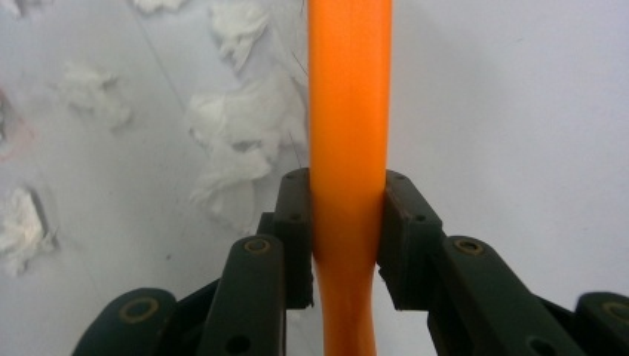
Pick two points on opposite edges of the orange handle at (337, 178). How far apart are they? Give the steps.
Actual span ≈ 2.1 cm
Endpoints: (310, 178), (384, 178)
Span in the image = 384 - 310 = 74 px
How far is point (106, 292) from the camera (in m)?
0.181
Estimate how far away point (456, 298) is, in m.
0.061
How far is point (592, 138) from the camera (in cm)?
18.8
